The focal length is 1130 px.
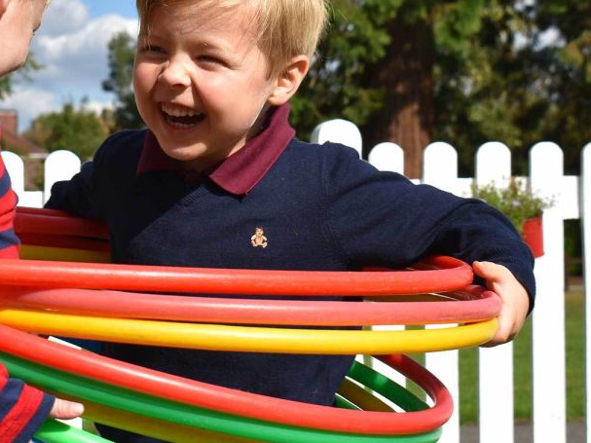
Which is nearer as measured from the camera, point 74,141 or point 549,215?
point 549,215

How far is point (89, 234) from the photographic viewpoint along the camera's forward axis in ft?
8.95

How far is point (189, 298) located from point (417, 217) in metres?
0.68

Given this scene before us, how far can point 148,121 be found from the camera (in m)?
2.44

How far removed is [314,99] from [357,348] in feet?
61.4

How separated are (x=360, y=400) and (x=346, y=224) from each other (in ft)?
2.18

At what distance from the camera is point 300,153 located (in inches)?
102

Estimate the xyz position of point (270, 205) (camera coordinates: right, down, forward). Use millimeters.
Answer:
(-56, -34, 2488)

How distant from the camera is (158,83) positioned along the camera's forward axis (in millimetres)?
2377

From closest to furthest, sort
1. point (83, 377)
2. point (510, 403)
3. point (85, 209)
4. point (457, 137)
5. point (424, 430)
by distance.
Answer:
1. point (83, 377)
2. point (424, 430)
3. point (85, 209)
4. point (510, 403)
5. point (457, 137)

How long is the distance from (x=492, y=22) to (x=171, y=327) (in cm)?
2208

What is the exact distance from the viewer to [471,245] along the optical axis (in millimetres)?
2506

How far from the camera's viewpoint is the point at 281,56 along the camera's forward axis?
8.25ft

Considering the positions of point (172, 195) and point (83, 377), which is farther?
point (172, 195)

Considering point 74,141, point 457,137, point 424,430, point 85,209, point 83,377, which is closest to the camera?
point 83,377

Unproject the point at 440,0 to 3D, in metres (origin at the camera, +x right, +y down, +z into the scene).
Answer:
(2.42, -3.69, 18.94)

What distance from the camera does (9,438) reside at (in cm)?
176

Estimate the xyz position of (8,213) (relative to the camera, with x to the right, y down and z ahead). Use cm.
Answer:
(-52, -1, 203)

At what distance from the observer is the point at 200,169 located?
255 centimetres

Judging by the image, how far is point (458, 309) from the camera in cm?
221

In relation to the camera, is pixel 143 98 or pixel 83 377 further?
pixel 143 98

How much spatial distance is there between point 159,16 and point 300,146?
46cm

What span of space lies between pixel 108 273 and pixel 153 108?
0.57m
